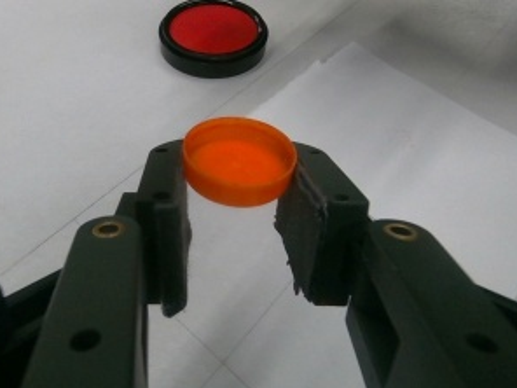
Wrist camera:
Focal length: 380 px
Prompt: Tell me if the orange cap would slide into a 2 cm opening without touching the sides.
A. No B. Yes
Response: A

Prompt: Please report the distance between the lens and the orange cap.
A. 7.3 cm B. 4.7 cm C. 17.2 cm D. 11.2 cm
Response: D

